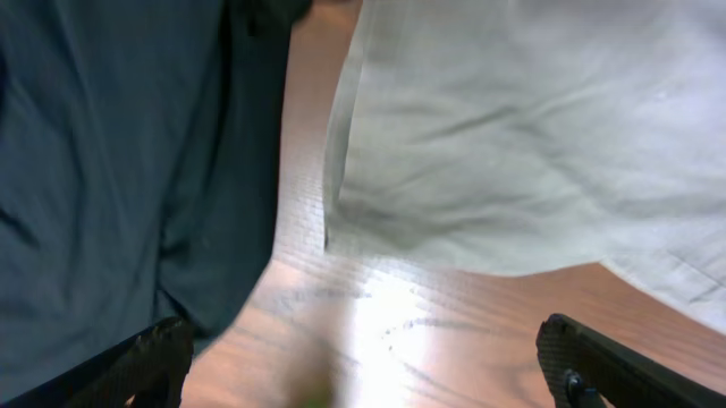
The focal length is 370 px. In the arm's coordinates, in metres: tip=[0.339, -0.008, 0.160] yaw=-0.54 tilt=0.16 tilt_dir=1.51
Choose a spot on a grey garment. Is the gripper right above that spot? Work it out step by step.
Grey garment: at (528, 137)
Spot straight below the gripper: (382, 176)
Gap right in the image ≈ 0.093 m
Gap up in the image ≈ 0.029 m
Image right, in the arm's axes = (cos(yaw), sin(yaw)) = (cos(-0.54), sin(-0.54)) = (0.858, -0.514)
Image up, in the arm's axes = (-sin(yaw), cos(yaw)) = (0.514, 0.858)
Move = gap right × image right + gap up × image up = 0.093 × (0.858, -0.514) + 0.029 × (0.514, 0.858) = (0.095, -0.023) m
Target = tip + move = (0.339, -0.008) + (0.095, -0.023) = (0.434, -0.031) m
Distance to move = √(0.095² + (-0.023)²) = 0.098 m
Lined up (within 0.02 m)? 0.098 ≥ 0.02, so no
